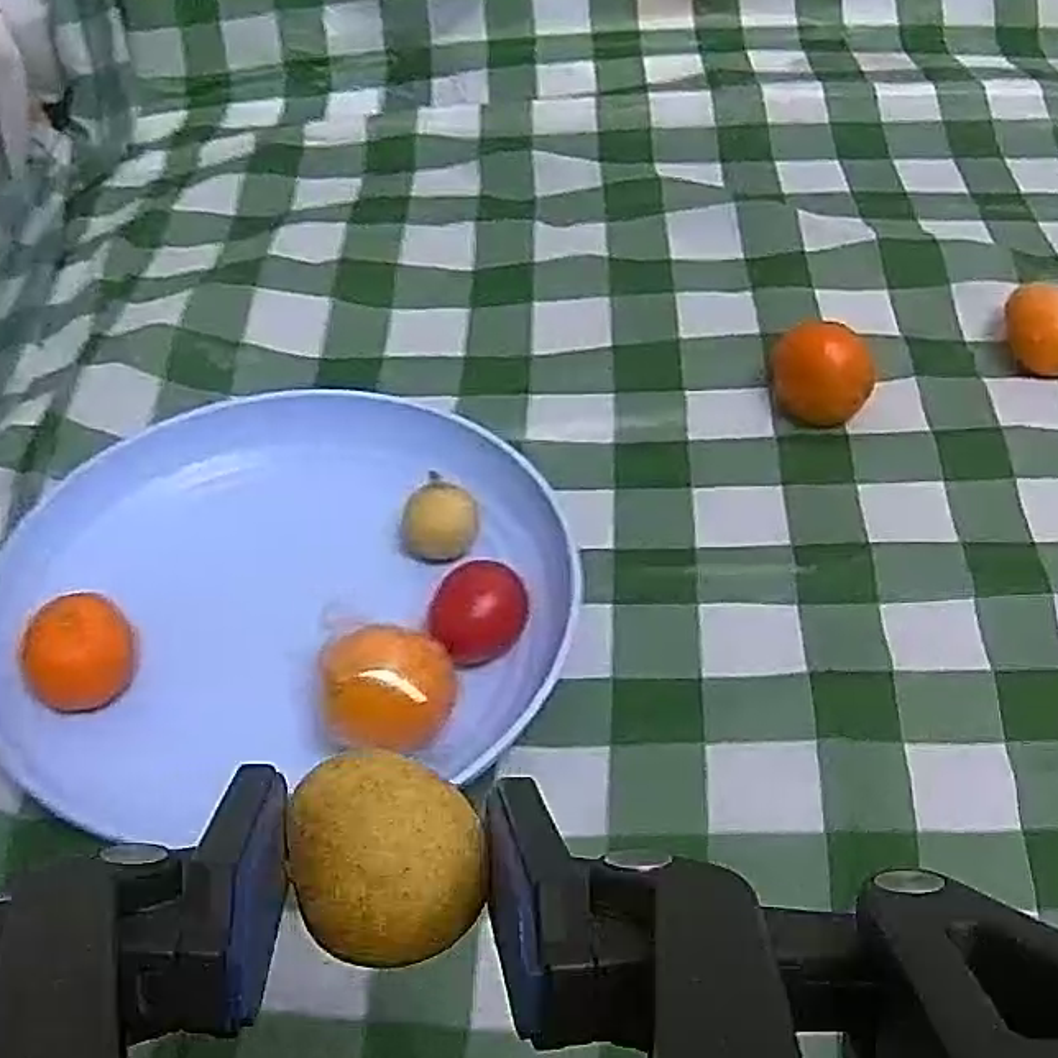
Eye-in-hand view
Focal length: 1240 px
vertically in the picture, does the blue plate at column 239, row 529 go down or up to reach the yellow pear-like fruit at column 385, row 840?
Down.

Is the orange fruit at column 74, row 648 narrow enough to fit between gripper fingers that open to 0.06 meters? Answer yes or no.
Yes.

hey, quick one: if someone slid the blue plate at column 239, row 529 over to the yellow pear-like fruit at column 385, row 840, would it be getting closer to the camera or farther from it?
Closer.

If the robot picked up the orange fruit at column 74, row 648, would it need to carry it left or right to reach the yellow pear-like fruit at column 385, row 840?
Right.

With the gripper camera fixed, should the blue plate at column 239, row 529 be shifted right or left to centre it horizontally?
Right.

